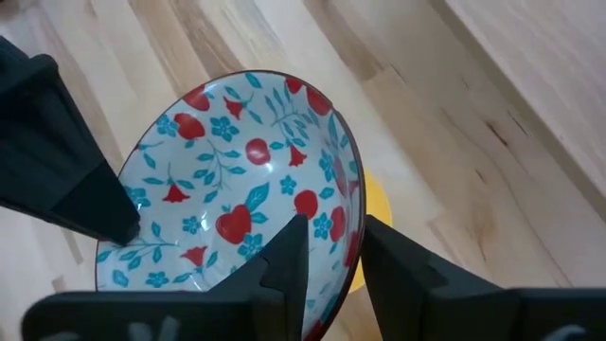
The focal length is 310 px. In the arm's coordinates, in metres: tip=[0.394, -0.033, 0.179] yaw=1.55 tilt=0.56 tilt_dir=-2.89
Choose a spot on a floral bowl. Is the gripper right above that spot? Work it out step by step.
Floral bowl: pixel (242, 160)
Where the gripper would land: (349, 226)
Gap right in the image ≈ -0.047 m
Gap up in the image ≈ 0.032 m
Image right, in the arm's axes = (cos(yaw), sin(yaw)) = (cos(1.55), sin(1.55)) = (0.021, 1.000)
Image up, in the arm's axes = (-sin(yaw), cos(yaw)) = (-1.000, 0.021)
Move = gap right × image right + gap up × image up = -0.047 × (0.021, 1.000) + 0.032 × (-1.000, 0.021) = (-0.033, -0.046) m
Goal = tip + move = (0.394, -0.033) + (-0.033, -0.046) = (0.361, -0.079) m
Length of the move = √((-0.033)² + (-0.046)²) = 0.057 m
Lined up (within 0.02 m)? 0.057 ≥ 0.02, so no
